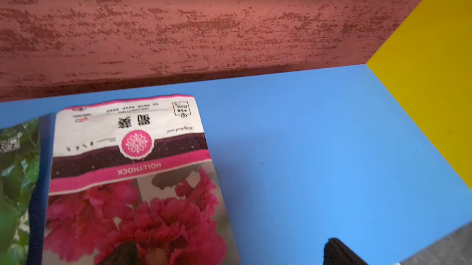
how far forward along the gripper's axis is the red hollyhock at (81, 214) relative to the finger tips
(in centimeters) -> about 2.9 cm
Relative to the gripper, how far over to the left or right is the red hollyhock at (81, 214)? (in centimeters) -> left: 9.6 cm
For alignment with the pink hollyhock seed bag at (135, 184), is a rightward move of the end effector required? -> no
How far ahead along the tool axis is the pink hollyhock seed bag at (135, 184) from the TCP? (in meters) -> about 0.050 m
